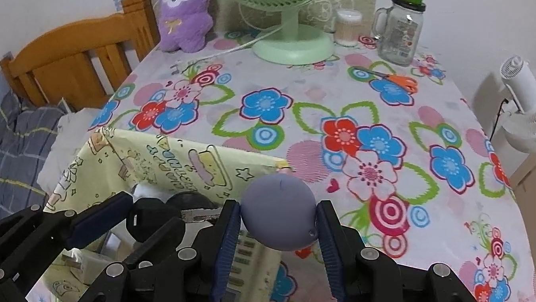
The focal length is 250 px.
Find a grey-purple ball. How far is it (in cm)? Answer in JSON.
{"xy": [278, 217], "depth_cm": 11.5}
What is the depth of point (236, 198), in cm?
20.9
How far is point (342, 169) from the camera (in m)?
0.28
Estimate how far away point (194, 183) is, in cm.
21.2
